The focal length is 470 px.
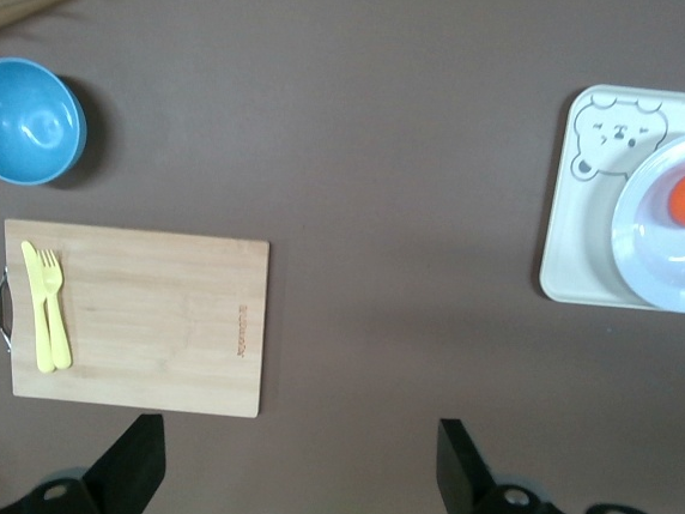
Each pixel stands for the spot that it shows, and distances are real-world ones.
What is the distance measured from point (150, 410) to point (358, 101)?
487 millimetres

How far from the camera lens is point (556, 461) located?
0.648 metres

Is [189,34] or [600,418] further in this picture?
[600,418]

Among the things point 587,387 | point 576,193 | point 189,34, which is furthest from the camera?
point 587,387

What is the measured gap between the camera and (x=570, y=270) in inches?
23.67

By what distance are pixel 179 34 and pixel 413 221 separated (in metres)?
0.358

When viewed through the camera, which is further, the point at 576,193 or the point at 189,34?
the point at 576,193

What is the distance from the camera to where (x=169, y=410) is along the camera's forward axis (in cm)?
61.5

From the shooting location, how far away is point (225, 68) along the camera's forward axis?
551 mm

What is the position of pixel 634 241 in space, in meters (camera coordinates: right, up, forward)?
(0.372, 0.020, 0.598)

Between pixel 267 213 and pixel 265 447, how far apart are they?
32.2 cm

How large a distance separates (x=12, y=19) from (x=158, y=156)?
221 millimetres

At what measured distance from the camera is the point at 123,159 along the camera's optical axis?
56.5 cm

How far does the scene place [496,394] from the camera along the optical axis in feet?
2.065

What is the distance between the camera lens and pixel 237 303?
0.585 m

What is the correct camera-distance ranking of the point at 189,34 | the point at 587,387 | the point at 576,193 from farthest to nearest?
the point at 587,387 → the point at 576,193 → the point at 189,34

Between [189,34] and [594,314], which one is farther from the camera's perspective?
[594,314]

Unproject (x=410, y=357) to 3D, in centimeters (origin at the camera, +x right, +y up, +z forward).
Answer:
(9.0, -13.4, 61.8)

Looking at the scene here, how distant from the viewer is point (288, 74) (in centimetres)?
55.5

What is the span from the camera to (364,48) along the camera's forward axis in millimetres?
553

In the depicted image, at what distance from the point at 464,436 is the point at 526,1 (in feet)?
1.874

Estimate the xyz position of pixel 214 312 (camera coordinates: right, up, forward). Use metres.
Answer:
(-0.163, -0.070, 0.586)

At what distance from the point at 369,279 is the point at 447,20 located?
0.322m
